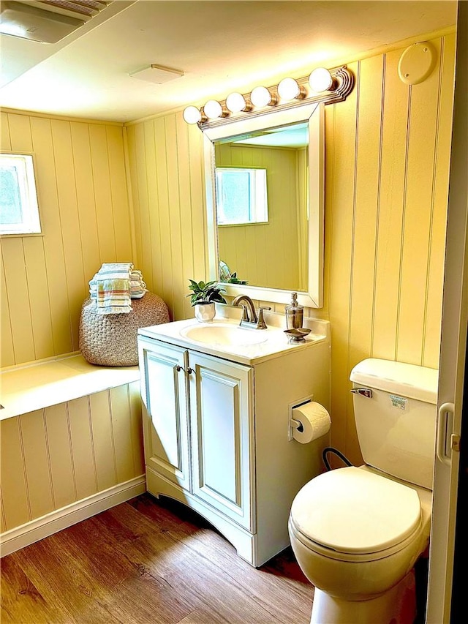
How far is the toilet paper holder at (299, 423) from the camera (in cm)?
205.7
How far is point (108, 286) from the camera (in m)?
2.740
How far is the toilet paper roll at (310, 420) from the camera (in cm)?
202.0
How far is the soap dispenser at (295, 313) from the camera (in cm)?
215.8
